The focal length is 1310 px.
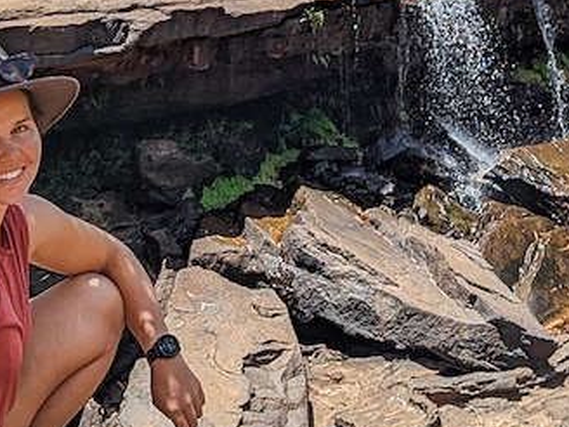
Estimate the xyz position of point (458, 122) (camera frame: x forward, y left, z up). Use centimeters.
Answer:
(1124, -150, 78)

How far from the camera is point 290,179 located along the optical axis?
33.1 ft

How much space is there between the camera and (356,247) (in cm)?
857

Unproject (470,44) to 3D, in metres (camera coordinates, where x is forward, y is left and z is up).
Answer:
(11.11, -1.59, 1.44)

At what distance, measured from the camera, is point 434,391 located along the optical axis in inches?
309

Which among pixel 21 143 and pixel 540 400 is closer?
pixel 21 143

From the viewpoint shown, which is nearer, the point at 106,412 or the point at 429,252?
the point at 106,412

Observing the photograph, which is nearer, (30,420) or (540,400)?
(30,420)

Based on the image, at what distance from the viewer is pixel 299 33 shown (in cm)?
1014

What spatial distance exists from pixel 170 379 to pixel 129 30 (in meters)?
5.64

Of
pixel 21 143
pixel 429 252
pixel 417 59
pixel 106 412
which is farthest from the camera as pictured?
pixel 417 59

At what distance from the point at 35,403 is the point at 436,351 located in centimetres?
502

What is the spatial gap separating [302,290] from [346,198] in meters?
1.59

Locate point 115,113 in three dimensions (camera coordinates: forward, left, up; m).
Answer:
(9.63, 1.23, 0.72)

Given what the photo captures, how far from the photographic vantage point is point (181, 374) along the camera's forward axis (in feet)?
11.5

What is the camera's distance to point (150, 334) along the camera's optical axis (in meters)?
3.51

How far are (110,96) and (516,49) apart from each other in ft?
12.9

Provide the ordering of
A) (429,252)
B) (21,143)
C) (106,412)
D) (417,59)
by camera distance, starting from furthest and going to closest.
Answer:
(417,59)
(429,252)
(106,412)
(21,143)

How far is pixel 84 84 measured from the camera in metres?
9.20

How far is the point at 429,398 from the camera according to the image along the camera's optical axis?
25.6 ft

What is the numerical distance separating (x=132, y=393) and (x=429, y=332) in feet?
6.33

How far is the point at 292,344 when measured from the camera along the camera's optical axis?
26.1ft

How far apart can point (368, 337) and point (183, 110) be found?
2.66m
